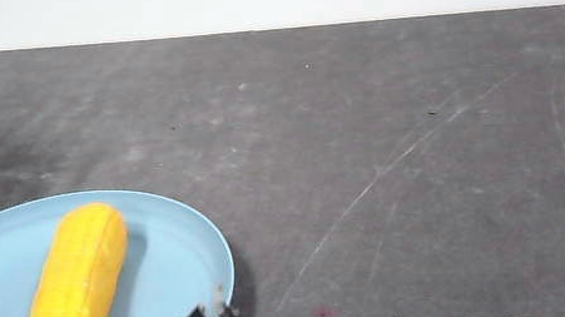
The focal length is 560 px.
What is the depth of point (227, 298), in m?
0.298
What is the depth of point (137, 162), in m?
0.471
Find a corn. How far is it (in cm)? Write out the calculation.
Location: (73, 298)
Endpoints: (37, 289), (109, 308)
Apparent size = sqrt((109 - 37)**2 + (308 - 289)**2) = 74 px
Real size ~ 3.8 cm
Distance = focal length * real size / apparent size = 560 * 3.8 / 74 = 28.8 cm
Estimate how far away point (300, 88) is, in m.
0.559
